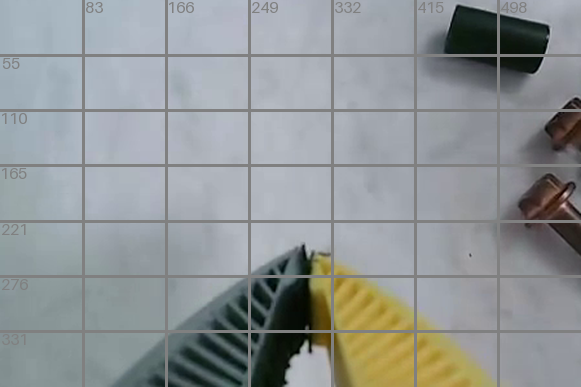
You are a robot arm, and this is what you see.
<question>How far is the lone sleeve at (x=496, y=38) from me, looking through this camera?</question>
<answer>19 cm</answer>
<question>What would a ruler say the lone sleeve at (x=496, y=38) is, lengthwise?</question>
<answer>3 cm</answer>
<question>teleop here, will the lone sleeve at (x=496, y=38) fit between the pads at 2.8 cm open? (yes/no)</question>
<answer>yes</answer>
